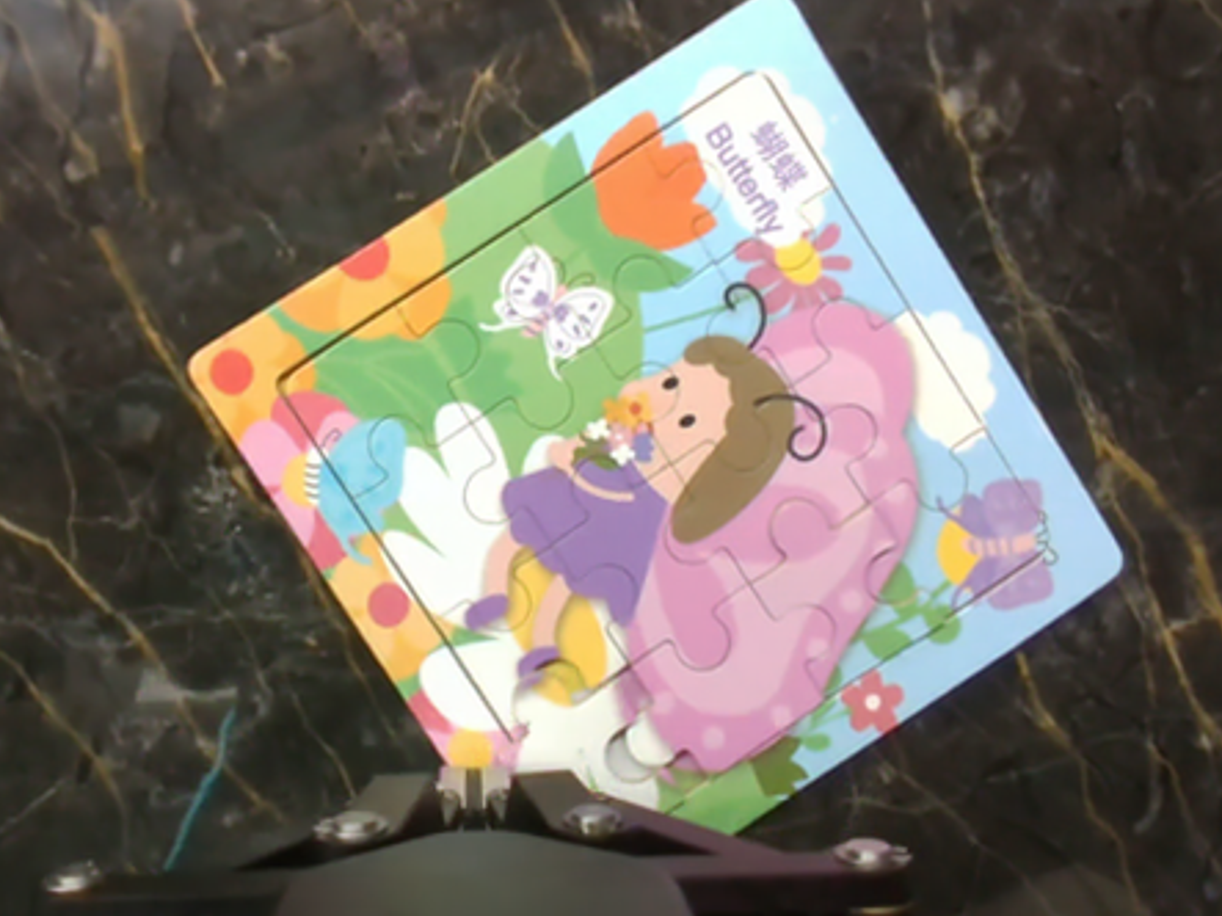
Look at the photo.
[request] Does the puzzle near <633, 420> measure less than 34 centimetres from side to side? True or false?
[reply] True.
